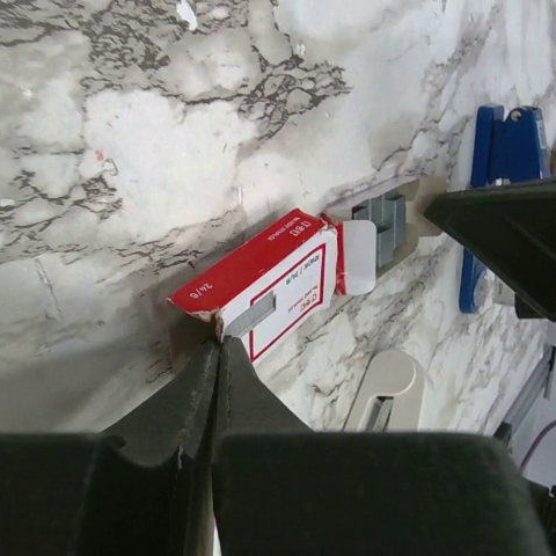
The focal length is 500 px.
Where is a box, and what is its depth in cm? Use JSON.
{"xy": [264, 289], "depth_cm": 15.5}
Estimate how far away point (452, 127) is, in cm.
30.4
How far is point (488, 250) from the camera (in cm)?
24.9
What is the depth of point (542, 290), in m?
0.235
